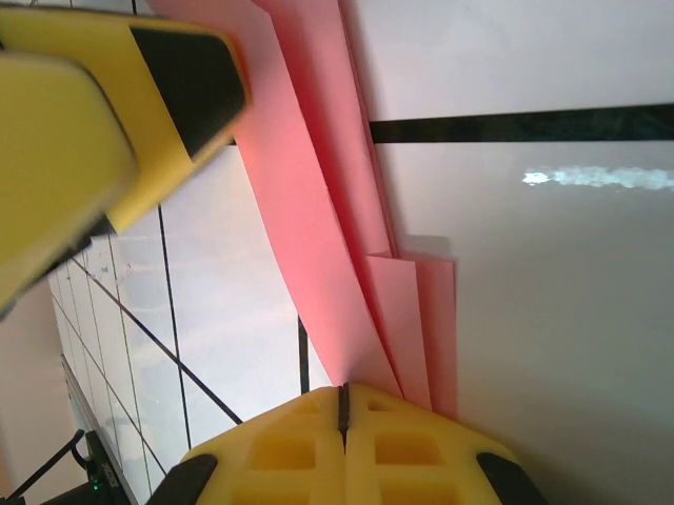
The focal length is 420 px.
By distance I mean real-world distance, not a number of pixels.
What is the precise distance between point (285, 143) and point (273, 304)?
0.157 feet

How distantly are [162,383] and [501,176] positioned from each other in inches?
8.47

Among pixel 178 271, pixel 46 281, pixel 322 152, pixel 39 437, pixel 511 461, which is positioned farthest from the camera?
pixel 39 437

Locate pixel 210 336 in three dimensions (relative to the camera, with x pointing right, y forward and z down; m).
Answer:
(-0.048, 0.159, 0.030)

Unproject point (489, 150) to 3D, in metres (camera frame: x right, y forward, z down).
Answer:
(0.023, 0.061, -0.016)

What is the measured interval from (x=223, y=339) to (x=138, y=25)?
0.330 feet

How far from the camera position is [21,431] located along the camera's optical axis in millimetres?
640

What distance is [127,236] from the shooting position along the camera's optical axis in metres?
0.22

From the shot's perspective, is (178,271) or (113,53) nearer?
(113,53)

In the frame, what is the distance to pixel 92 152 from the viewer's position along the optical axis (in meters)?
0.05

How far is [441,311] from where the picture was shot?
0.07 meters

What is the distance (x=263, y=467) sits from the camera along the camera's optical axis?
0.07 meters

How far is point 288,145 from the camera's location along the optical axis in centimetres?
8.9

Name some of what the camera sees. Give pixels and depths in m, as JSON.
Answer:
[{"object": "folded layers", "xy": [317, 189], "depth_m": 0.086}]

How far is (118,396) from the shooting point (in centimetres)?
33.2

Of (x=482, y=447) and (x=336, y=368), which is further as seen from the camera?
(x=336, y=368)

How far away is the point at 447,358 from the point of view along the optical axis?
0.07 metres

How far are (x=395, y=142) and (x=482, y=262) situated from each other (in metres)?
0.03
